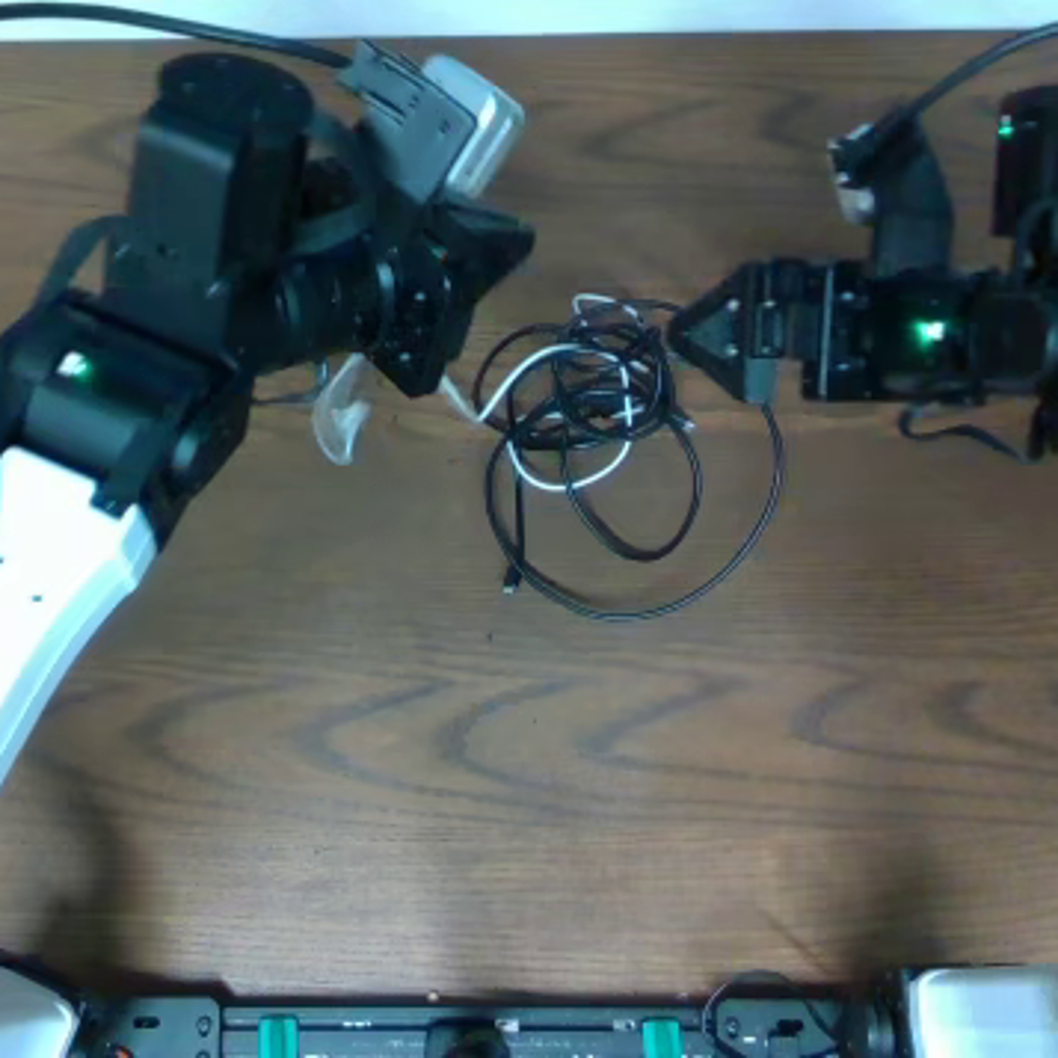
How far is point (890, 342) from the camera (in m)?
0.617
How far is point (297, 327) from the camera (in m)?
0.541
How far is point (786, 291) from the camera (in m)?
0.633
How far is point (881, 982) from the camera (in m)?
0.716
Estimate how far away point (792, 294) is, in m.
0.636
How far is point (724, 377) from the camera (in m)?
0.655
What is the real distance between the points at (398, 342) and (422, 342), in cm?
1.6
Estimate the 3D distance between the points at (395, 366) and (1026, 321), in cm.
24.8
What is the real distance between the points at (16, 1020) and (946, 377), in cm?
50.9
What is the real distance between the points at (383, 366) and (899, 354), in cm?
23.5
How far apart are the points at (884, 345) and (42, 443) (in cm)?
38.9
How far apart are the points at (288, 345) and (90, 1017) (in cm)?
37.9
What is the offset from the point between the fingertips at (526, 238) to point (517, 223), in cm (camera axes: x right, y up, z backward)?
-0.6, 0.3, 1.7
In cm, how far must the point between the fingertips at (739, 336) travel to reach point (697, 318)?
6.0
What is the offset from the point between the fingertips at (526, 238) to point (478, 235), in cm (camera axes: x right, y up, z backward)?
-2.8, -1.2, 6.5
